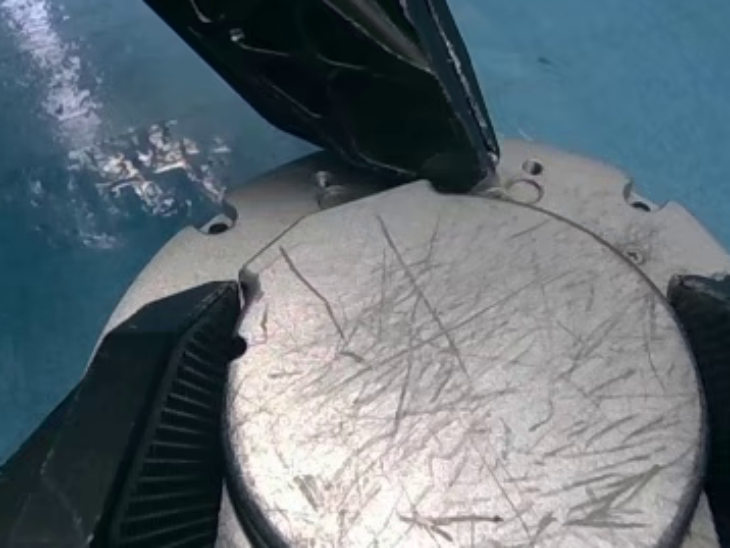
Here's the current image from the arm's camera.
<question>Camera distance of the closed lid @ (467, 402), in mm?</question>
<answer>It's 89 mm away.</answer>
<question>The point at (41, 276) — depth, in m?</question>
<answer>Around 0.169 m.</answer>
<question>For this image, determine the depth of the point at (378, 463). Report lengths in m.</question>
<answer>Roughly 0.085 m.</answer>
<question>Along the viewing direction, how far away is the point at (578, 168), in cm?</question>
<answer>I'd estimate 11.6 cm.</answer>
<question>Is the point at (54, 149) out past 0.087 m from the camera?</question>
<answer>Yep.</answer>
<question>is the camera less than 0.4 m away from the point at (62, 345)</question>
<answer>Yep.</answer>
